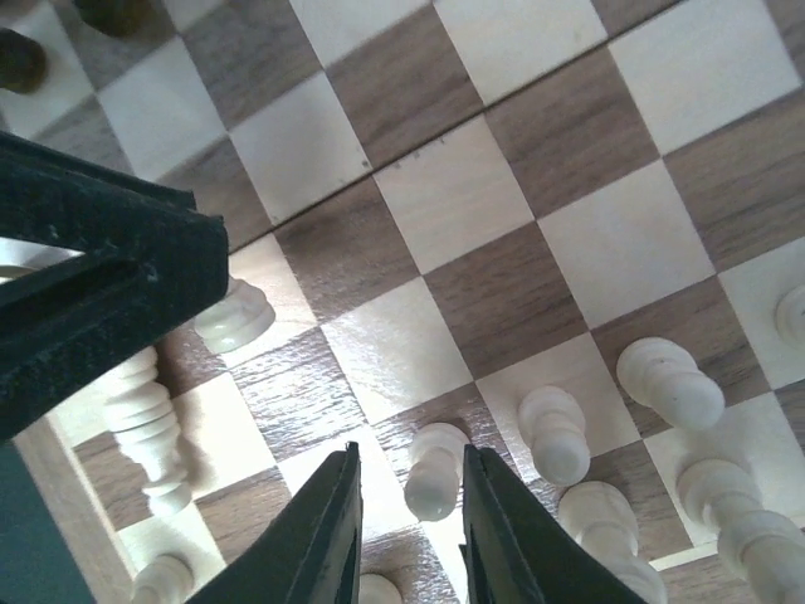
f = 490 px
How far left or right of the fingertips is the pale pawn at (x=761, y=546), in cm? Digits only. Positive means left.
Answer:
-6.3
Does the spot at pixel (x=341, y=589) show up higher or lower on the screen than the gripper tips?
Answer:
lower
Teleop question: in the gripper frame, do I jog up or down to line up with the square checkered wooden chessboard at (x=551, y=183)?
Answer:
up
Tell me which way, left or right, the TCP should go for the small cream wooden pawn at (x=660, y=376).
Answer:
right
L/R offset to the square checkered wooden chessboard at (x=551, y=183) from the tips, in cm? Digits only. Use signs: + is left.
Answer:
-3.3
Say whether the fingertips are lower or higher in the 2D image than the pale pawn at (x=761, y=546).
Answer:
higher
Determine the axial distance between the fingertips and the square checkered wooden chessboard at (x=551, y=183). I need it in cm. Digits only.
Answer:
4.6
